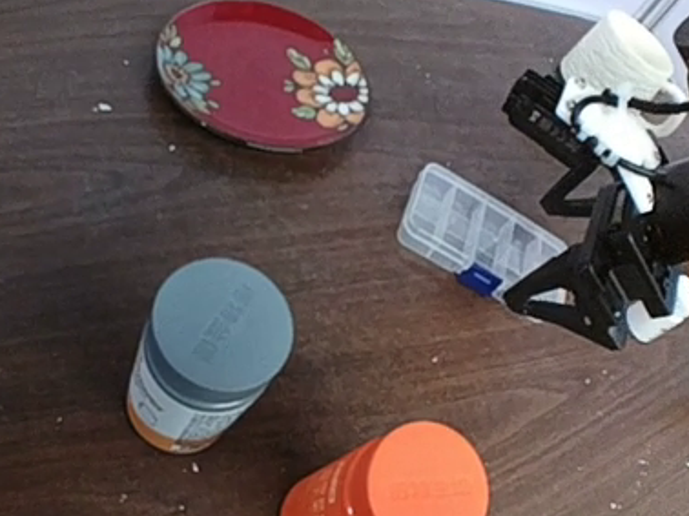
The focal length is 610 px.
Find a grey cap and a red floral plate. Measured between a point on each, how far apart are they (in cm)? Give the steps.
Grey cap: at (219, 338), depth ≈ 21.2 cm
Red floral plate: at (252, 68), depth ≈ 42.5 cm
Gap across the image ≈ 18.2 cm
Depth gap = 42.5 − 21.2 = 21.3 cm
Total distance = √(gap across the image² + depth gap²) = √(18.2² + 21.3²) = 28.0 cm
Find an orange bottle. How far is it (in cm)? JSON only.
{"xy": [401, 502], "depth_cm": 20.4}
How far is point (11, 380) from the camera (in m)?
0.291
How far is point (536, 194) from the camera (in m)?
0.464
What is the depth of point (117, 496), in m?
0.280
